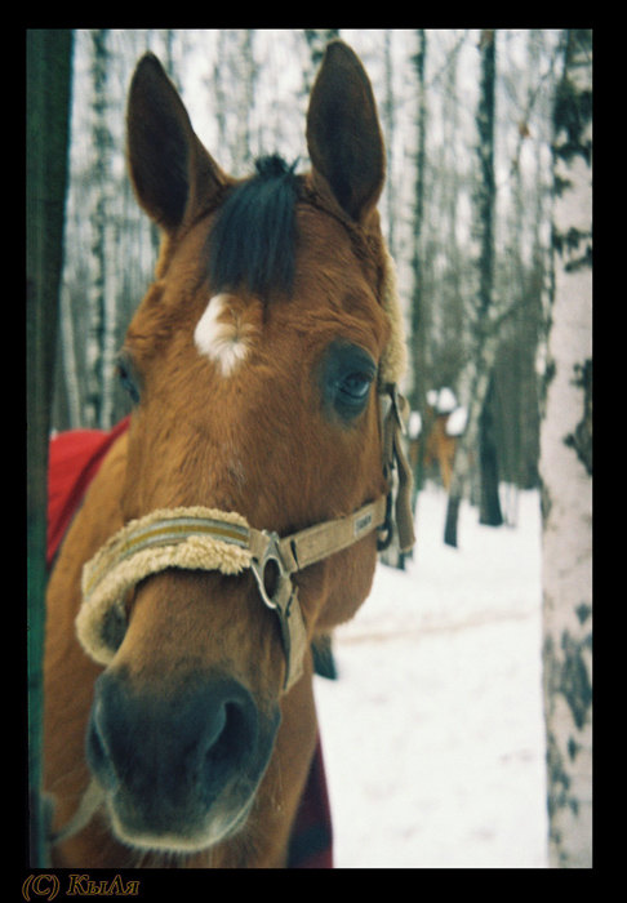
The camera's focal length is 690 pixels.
How far into the scene is the metal ring on halter at column 280, row 577, counting from the camera?
A. 108.7 centimetres
B. 56.4 centimetres
B
how long the metal ring on halter at column 280, row 577 in real life
A. 6.7 centimetres
B. 3.1 centimetres
C. 1.4 centimetres
D. 14.5 centimetres
A
